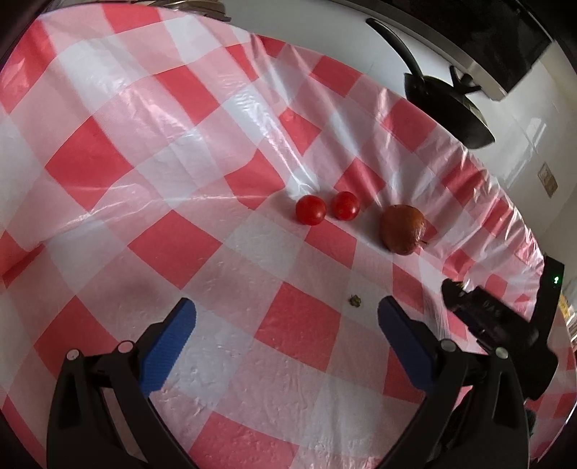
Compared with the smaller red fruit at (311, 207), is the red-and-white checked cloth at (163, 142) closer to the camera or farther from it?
closer
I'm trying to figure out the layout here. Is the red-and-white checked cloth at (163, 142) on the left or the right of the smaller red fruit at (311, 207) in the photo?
left
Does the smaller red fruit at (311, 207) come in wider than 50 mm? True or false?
false
